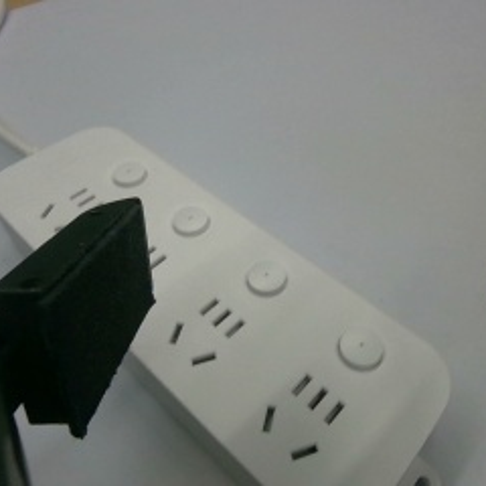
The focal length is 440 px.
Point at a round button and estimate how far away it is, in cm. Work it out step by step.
Position in the image: (361, 345)
Opposite edges: (339, 350), (383, 350)
Apparent size = 383 - 339 = 44 px
Physical size ~ 1.5 cm
Distance = focal length * physical size / apparent size = 440 * 1.5 / 44 = 15.0 cm
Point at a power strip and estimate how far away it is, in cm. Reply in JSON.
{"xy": [298, 379], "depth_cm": 13.9}
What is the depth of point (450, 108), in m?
0.291
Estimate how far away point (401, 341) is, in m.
0.148
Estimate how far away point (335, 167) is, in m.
0.251
